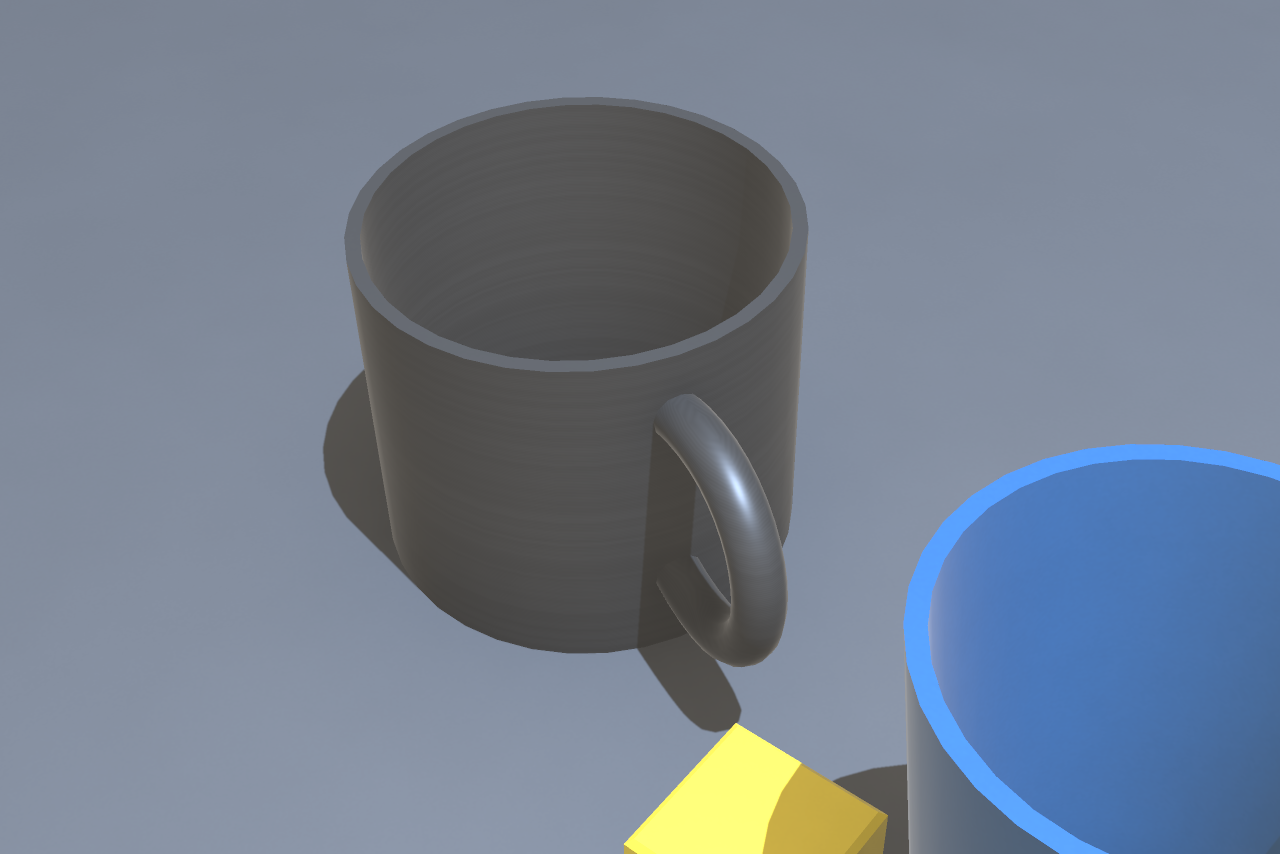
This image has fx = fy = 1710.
> Please report the distance between the lens and the surface at (586, 263).
Around 38.9 cm
> Say which is nearer to the lens: the surface at (715, 63) or the mug at (587, 448).
The mug at (587, 448)
> Work out how far the surface at (529, 622) is from the camera's viewpoint.
Around 34.4 cm
> Measure how far the mug at (587, 448) and the surface at (1243, 631) are from each other.
Around 11.8 cm
> Give me the range from the camera to the surface at (1243, 631).
Around 24.5 cm
> How far away from the viewer does the surface at (489, 790) sit?
Around 32.5 cm
